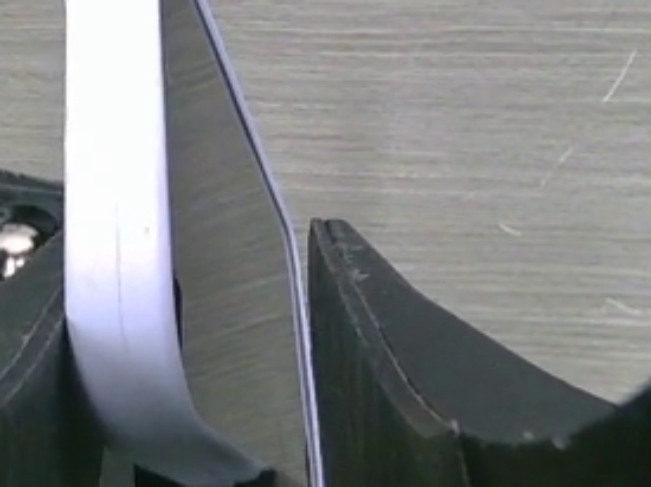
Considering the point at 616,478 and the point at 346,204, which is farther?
the point at 346,204

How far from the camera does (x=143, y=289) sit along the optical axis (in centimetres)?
9.7

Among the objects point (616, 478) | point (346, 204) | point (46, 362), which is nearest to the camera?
point (616, 478)

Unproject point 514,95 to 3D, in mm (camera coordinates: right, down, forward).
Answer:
(75, -60, 375)

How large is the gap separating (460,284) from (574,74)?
0.329 ft

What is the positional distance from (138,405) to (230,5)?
1.032 feet

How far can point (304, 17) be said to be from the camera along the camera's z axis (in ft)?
1.281

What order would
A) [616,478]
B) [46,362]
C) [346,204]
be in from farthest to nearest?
1. [346,204]
2. [46,362]
3. [616,478]

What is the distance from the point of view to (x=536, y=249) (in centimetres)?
35.3

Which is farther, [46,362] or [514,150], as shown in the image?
[514,150]

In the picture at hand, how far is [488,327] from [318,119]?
4.11 inches

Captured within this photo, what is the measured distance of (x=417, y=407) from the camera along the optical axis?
76 mm

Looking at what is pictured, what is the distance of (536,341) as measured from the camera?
1.124 feet

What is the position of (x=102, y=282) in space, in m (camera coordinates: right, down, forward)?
(-0.024, 0.004, 0.097)

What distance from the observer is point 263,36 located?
38.8cm

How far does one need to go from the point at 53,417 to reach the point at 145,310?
0.015m

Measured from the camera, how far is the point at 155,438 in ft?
0.359

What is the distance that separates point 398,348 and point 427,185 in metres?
0.274

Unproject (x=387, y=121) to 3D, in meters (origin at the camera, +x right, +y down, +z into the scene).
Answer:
(0.024, -0.049, 0.373)

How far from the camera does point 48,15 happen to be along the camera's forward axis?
0.396m

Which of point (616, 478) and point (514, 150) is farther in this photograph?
point (514, 150)

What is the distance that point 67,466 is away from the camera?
10.8 centimetres
